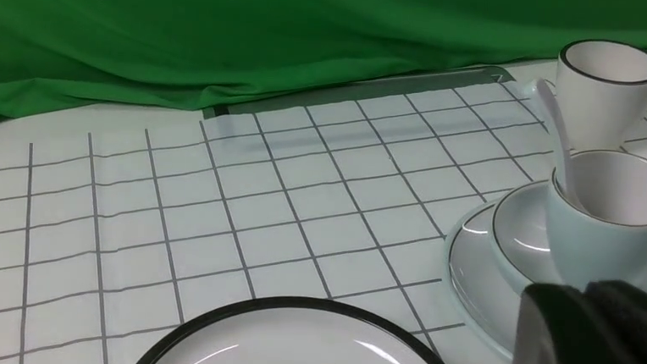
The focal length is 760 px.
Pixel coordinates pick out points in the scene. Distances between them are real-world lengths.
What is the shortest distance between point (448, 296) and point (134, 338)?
7.47 inches

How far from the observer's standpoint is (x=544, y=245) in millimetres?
504

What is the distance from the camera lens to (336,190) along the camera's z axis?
584 millimetres

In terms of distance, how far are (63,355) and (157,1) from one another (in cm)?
32.8

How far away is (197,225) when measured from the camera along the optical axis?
0.54m

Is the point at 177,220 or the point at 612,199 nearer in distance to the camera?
the point at 612,199

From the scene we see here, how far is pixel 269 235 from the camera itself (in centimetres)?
53.7

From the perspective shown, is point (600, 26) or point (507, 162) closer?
point (507, 162)

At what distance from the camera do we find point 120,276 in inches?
19.58

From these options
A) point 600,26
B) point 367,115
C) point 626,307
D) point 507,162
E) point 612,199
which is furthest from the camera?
point 600,26

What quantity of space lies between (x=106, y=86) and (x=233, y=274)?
0.26 metres

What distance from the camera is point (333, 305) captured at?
45.3 cm

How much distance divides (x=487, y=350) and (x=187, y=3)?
0.38 m

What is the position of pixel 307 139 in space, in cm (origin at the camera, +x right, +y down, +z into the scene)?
(-1.3, -3.6, 63.8)

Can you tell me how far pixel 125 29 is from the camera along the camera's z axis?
0.65 metres

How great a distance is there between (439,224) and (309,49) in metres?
0.23

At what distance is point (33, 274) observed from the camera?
1.623 ft

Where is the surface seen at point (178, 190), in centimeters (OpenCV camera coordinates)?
(-11.0, 0.7, 57.4)

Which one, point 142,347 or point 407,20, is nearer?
point 142,347

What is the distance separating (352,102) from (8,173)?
11.76 inches

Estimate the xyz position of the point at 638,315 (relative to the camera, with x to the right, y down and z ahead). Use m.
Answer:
(0.042, 0.018, 0.106)

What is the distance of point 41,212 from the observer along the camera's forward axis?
1.793 feet

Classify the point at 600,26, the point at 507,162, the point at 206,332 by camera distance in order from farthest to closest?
the point at 600,26 → the point at 507,162 → the point at 206,332
